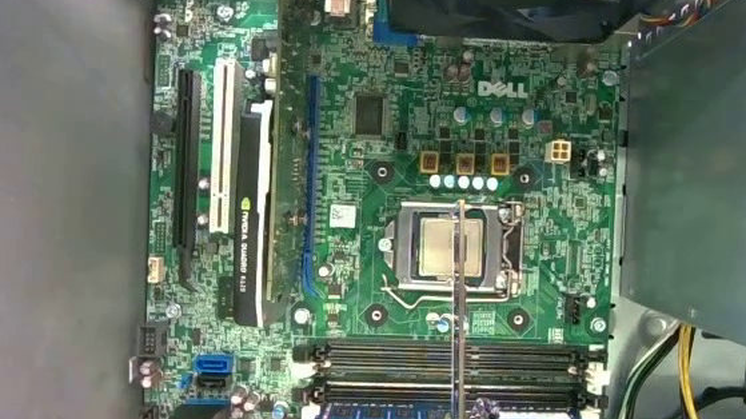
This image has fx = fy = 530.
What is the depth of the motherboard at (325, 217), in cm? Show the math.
Physical span ≈ 24.4 cm
Endpoints: (150, 209), (613, 232)
Apparent span = √((613 - 150)² + (232 - 209)²) = 464 px
Depth = focal length × physical span / apparent span = 530 × 24.4 / 464 = 27.9 cm
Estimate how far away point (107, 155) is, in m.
0.239
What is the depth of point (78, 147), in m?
0.219
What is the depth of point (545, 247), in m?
0.282
